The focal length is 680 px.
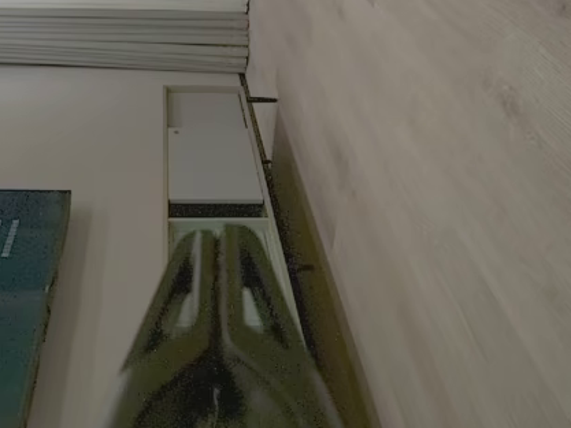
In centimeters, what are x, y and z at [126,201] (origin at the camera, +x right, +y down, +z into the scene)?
(-65.8, -4.7, 279.0)

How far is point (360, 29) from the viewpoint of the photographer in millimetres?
1792

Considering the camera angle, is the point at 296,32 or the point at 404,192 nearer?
the point at 404,192

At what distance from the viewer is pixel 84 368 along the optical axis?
207.1 centimetres

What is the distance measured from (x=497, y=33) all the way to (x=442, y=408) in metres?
0.70

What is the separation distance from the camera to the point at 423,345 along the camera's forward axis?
1437mm

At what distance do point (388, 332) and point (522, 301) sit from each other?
632 mm

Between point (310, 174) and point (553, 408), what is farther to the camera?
point (310, 174)

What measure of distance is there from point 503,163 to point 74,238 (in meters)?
1.87

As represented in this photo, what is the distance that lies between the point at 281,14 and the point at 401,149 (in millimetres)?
1615

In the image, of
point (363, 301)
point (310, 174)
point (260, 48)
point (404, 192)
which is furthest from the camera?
point (260, 48)

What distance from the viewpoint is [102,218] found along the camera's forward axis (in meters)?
2.68

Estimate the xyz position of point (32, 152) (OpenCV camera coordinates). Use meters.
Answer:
(-1.175, -0.279, 3.058)

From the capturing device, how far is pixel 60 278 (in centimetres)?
238.0

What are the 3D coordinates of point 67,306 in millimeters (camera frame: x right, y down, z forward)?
(-729, 314, 2268)

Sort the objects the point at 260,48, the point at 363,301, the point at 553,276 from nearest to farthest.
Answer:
1. the point at 553,276
2. the point at 363,301
3. the point at 260,48

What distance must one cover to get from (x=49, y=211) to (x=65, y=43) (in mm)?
1607

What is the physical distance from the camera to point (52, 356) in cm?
209.3

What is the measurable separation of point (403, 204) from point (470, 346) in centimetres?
38.5

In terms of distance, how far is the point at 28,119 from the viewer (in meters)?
3.30

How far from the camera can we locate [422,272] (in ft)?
4.71

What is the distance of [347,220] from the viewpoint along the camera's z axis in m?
1.96
